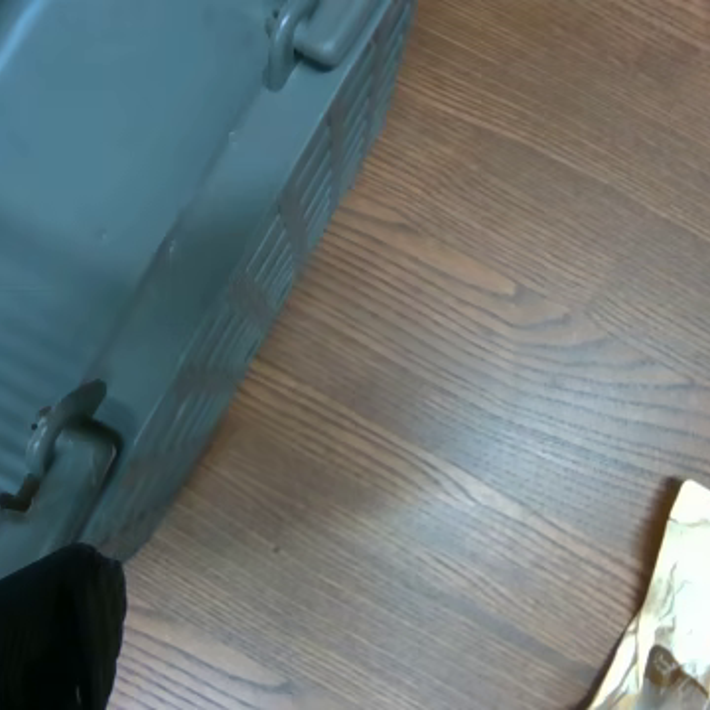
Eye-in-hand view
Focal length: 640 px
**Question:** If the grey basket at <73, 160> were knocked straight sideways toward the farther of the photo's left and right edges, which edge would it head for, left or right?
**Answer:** right

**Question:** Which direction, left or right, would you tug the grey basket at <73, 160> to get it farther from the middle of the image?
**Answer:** left

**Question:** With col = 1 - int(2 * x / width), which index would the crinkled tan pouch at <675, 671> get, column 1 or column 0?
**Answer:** column 0

